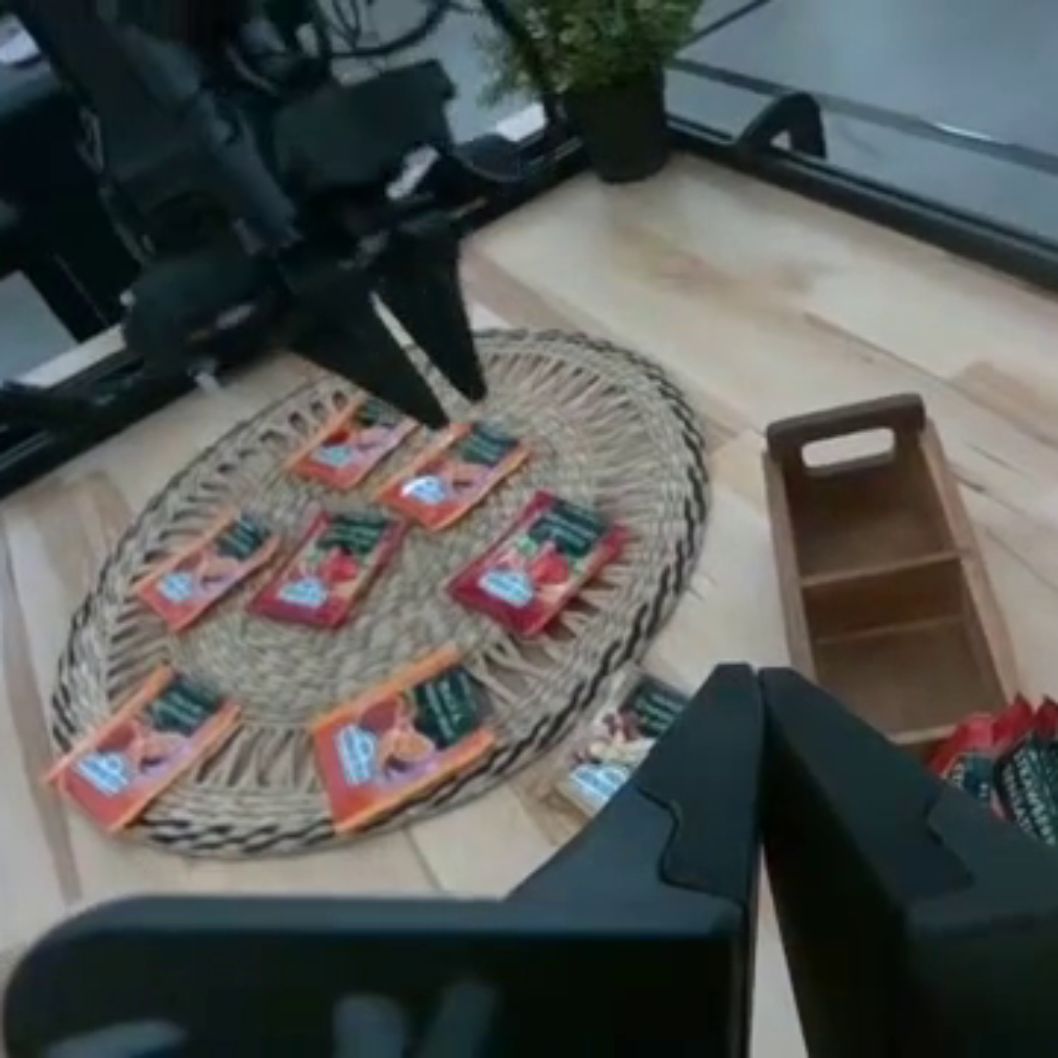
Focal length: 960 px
Edge to edge, the red tea sachet near <521, 583> spans 7.6 cm.
Depth-wise, of the red tea sachet near <521, 583> and the brown wooden compartment tray, the nearer is the brown wooden compartment tray.
The distance separating the red tea sachet near <521, 583> and the brown wooden compartment tray near <886, 592> is roughly 18.2 cm.
